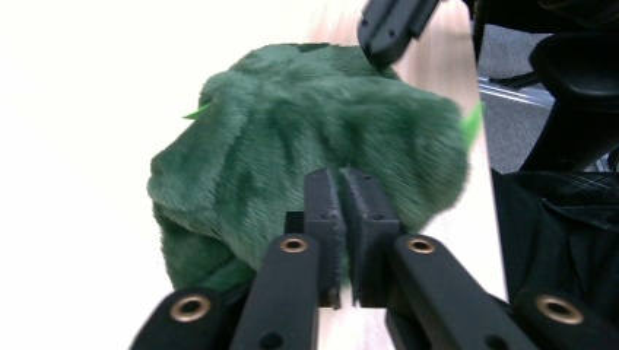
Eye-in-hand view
Input: Give me the depth of pixel 149,285. Roughly is fine.
Output: Approx. 6 inches
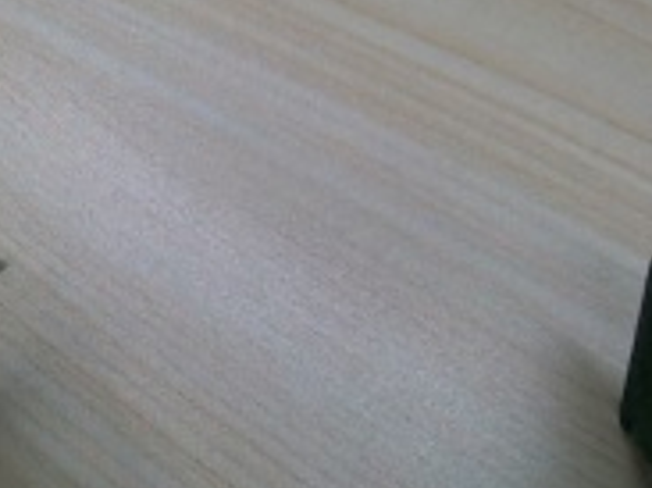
Input: Give me the depth of pixel 172,76. Roughly is fine.
Output: Approx. 5 inches
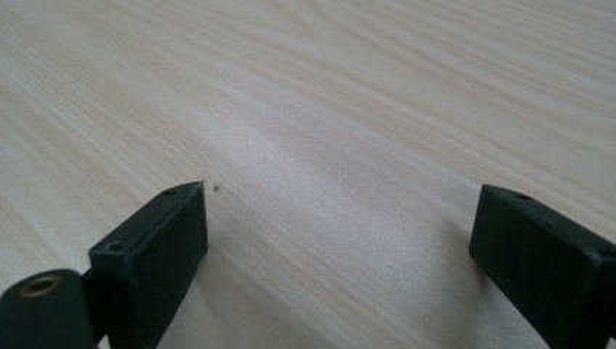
Input: Give me the depth of pixel 503,67. Roughly is fine.
Output: Approx. 6 inches
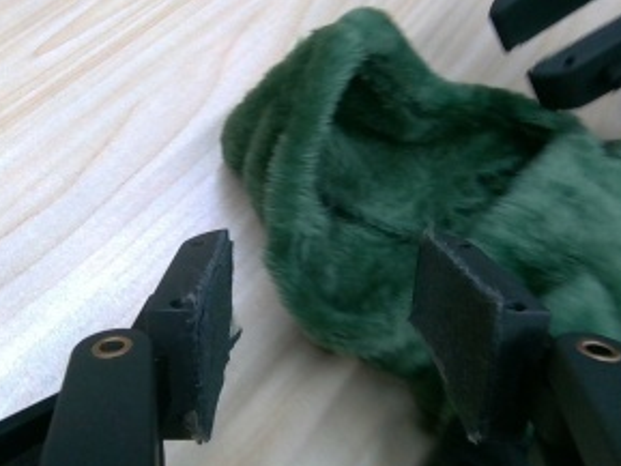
Input: Give me the depth of pixel 130,333. Roughly is fine.
Output: Approx. 3 inches
